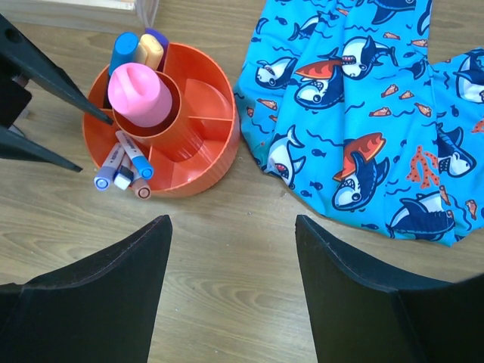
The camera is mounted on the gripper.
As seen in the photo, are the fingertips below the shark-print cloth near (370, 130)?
Yes
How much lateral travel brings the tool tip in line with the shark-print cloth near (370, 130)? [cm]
13.9 centimeters to the right
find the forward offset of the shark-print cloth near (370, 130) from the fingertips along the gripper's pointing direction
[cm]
Roughly 15.7 centimeters
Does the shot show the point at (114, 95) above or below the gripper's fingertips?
Above
